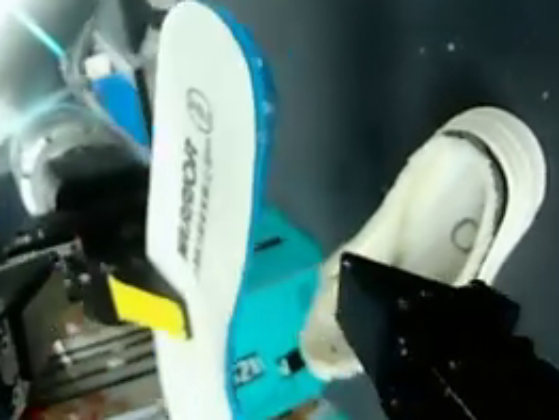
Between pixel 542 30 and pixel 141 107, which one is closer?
pixel 542 30

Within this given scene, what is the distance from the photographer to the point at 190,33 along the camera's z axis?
0.12 meters

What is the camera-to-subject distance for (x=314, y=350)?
0.30m

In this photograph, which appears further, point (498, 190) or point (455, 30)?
point (455, 30)

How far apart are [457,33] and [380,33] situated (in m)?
0.07

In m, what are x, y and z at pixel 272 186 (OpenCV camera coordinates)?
(-0.010, -0.031, 0.595)

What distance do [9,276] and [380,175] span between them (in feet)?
1.08

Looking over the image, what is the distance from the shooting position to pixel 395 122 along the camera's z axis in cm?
33.7

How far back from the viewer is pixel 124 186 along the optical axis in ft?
0.83

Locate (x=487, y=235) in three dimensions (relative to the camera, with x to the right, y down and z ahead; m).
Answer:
(0.113, 0.019, 0.227)

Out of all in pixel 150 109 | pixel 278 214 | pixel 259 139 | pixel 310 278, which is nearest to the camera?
pixel 259 139

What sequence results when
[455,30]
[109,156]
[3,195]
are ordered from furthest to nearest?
[3,195] → [109,156] → [455,30]

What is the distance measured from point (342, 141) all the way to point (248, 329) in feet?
0.78

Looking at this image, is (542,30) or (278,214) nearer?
(542,30)

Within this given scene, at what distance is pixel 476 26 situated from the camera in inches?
9.18

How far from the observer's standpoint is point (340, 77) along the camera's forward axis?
0.38 meters

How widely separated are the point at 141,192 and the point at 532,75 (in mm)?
231

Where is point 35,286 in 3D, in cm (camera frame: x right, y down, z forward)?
(-5.3, 2.0, 9.1)

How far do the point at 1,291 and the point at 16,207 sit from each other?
191.4 cm

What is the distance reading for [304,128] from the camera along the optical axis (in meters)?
0.47

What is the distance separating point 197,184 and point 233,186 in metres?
0.03

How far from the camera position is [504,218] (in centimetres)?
22.7

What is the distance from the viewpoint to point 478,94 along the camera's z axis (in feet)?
0.83
